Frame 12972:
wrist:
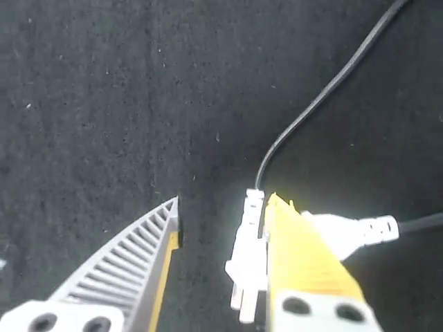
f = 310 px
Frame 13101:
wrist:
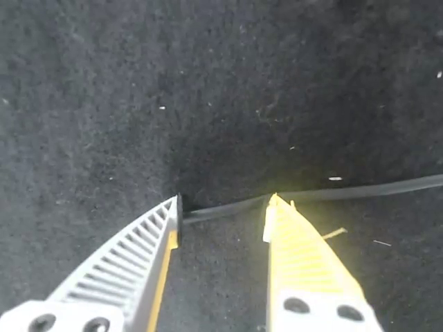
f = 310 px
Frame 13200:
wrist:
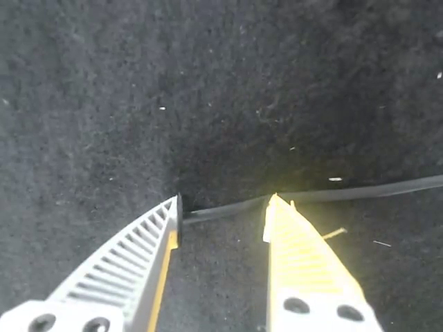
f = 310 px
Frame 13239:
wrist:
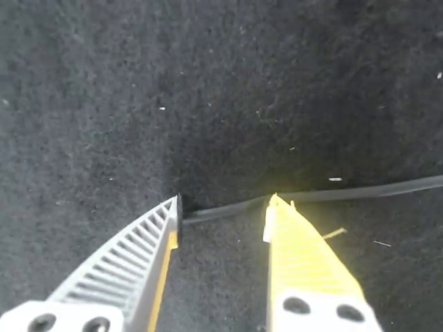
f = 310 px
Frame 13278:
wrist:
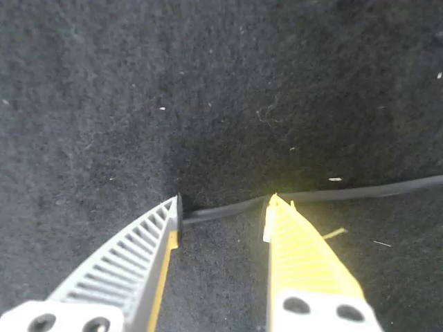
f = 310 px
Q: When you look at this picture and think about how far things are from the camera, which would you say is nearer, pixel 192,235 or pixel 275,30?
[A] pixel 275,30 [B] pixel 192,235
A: A
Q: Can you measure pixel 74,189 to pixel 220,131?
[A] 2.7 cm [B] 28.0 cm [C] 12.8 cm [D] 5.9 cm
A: D
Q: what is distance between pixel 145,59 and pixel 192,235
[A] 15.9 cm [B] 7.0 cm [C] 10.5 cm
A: B
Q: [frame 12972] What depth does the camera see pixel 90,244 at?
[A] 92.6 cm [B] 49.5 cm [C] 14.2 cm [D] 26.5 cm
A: C
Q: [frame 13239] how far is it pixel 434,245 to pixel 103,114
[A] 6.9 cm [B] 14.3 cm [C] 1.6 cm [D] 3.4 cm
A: B
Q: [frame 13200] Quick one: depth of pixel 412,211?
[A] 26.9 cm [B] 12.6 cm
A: B
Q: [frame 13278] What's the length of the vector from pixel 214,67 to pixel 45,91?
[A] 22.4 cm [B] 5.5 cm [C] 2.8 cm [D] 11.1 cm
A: B
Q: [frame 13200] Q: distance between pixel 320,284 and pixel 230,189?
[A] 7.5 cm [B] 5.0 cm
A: B
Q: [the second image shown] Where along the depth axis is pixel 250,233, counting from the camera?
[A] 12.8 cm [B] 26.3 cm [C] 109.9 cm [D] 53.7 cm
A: A
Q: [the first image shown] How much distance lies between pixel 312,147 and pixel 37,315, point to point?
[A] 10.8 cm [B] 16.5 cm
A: A
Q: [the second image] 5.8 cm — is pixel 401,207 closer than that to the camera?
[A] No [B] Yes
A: A
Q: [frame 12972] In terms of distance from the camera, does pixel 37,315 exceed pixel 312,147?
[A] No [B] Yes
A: A
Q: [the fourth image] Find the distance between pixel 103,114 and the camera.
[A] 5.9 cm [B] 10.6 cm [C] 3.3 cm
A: B
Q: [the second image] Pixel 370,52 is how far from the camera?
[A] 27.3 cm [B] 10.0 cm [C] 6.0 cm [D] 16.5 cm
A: B
